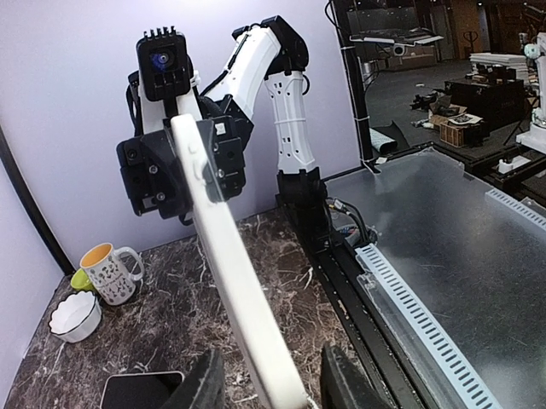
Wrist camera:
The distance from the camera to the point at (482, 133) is 246.1 cm.
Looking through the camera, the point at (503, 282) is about 35.5 cm away.
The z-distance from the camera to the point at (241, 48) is 40.5 cm.
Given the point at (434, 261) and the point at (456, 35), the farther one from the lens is the point at (456, 35).
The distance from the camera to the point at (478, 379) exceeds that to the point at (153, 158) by 6.7 cm.
